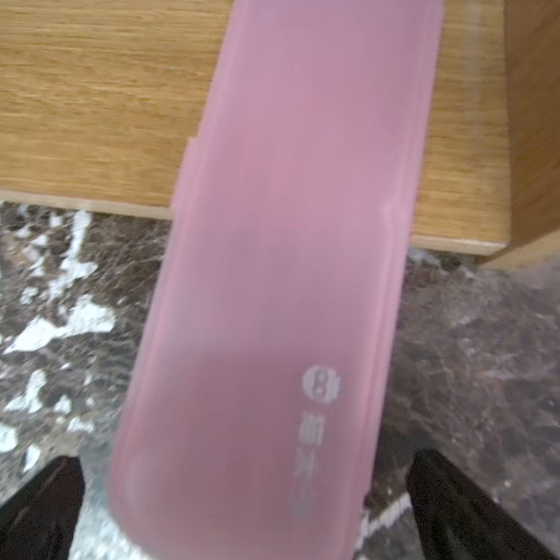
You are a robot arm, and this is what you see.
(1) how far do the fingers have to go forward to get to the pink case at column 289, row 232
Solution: 0.043 meters.
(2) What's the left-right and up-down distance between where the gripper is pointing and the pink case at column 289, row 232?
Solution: 0.015 meters right, then 0.049 meters up.
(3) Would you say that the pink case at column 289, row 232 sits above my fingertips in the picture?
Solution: Yes.
